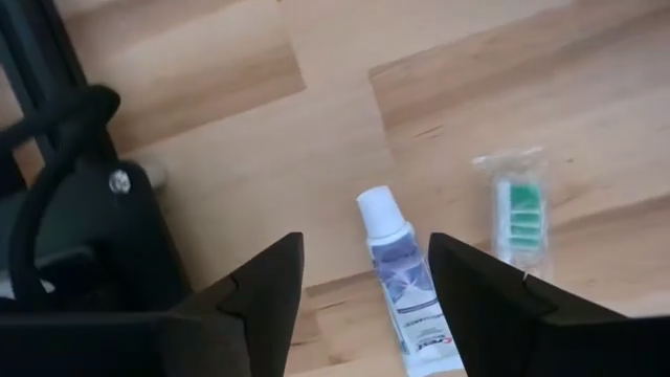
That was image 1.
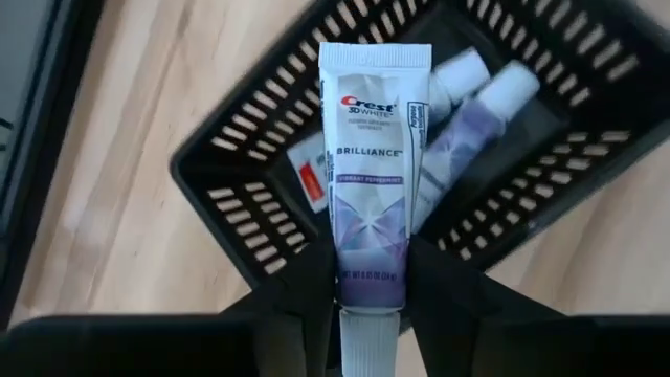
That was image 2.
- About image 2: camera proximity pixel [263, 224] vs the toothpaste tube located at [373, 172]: the toothpaste tube located at [373, 172]
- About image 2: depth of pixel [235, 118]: 14 cm
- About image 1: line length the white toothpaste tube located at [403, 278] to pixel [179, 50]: 15 cm
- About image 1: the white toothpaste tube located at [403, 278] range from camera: 16 cm
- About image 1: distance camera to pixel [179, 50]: 16 cm
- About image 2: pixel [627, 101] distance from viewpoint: 11 cm
